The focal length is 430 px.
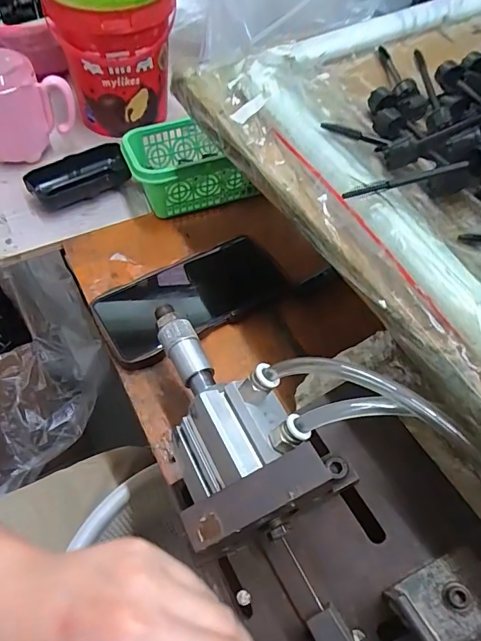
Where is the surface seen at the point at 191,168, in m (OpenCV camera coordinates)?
(-0.048, -0.137, 0.413)

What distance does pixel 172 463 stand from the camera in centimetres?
29.4

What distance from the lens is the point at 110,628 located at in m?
0.137

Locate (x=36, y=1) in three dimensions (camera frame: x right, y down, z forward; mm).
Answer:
(-255, -388, 556)

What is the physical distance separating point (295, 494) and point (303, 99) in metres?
0.251

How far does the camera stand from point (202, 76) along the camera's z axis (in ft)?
1.142

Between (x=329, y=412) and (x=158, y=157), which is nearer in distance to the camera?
(x=329, y=412)

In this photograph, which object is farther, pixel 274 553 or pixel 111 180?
pixel 111 180

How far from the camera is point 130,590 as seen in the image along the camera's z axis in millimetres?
150

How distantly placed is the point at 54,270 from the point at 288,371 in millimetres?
680

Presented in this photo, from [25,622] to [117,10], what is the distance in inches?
19.64

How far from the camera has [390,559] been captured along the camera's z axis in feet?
0.731

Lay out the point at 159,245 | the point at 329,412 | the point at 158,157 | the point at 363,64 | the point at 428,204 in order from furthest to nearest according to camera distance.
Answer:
the point at 158,157 > the point at 159,245 > the point at 363,64 > the point at 428,204 > the point at 329,412

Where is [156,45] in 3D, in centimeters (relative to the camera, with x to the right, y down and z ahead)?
(-9.1, -28.5, 48.2)

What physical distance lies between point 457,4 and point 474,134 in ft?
0.721

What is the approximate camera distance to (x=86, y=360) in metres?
0.680

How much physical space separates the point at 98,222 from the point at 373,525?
376 mm

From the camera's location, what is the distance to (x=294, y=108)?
299 mm

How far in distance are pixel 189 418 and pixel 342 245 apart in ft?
0.415

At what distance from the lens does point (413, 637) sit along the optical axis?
0.675 ft

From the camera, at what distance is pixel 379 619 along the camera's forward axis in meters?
0.212

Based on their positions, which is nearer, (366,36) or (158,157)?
(366,36)

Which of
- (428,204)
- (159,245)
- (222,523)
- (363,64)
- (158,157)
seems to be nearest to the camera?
(222,523)
